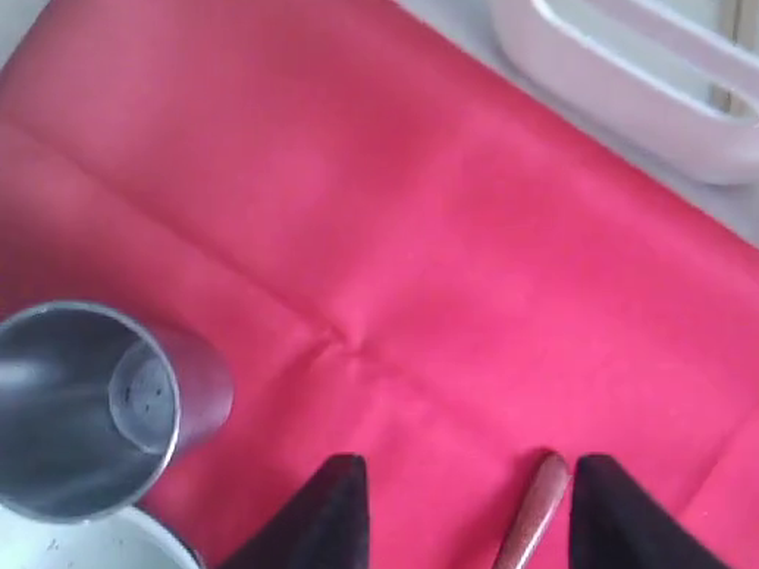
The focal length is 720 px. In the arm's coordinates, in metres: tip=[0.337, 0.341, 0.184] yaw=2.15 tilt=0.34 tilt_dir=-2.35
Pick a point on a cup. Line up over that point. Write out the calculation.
Cup: pixel (106, 393)
Where the gripper would land: (495, 373)
Gap right in the picture ≈ -0.174 m
Gap up in the picture ≈ -0.013 m
Picture right, in the arm's axes = (cos(yaw), sin(yaw)) = (cos(2.15), sin(2.15)) = (-0.547, 0.837)
Picture up, in the arm's axes = (-sin(yaw), cos(yaw)) = (-0.837, -0.547)
Move = gap right × picture right + gap up × picture up = -0.174 × (-0.547, 0.837) + (-0.013) × (-0.837, -0.547) = (0.106, -0.139) m
New position = tip + move = (0.337, 0.341) + (0.106, -0.139) = (0.443, 0.202) m
Length of the move = √(0.106² + (-0.139)²) = 0.175 m
Already lined up (within 0.02 m)? 0.175 ≥ 0.02, so no
